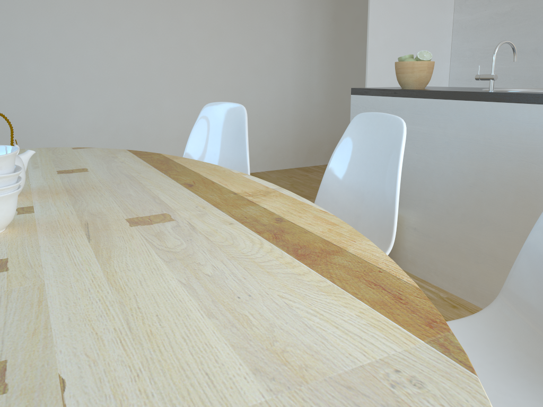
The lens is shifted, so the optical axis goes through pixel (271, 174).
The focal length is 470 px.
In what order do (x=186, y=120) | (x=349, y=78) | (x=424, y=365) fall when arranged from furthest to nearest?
1. (x=349, y=78)
2. (x=186, y=120)
3. (x=424, y=365)

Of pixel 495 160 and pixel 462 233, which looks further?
pixel 462 233

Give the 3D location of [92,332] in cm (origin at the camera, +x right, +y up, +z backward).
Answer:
(-21, -19, -55)

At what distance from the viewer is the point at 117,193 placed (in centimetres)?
120

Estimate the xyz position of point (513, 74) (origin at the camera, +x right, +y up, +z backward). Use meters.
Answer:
(1.94, 0.80, -3.77)

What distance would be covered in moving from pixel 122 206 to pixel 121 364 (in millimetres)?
639

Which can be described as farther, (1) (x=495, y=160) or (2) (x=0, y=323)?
(1) (x=495, y=160)

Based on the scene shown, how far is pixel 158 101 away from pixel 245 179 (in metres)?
3.32

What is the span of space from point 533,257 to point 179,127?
12.9 ft

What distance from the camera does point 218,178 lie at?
137cm

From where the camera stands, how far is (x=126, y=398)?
44 centimetres

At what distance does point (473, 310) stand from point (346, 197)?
935 mm

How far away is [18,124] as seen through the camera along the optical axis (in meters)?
3.93

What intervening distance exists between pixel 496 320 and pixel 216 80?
400 centimetres

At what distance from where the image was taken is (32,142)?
4.01 m

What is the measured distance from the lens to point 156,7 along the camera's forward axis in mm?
4293

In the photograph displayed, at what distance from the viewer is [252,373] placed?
47 cm

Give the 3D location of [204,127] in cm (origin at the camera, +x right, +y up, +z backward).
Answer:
(-32, 23, -229)

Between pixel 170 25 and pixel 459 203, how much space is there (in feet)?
10.7

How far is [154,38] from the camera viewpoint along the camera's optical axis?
433 cm

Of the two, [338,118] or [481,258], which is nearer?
[481,258]

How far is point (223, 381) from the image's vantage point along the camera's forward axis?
1.51ft

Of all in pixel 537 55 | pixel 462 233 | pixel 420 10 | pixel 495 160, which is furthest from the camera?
pixel 420 10
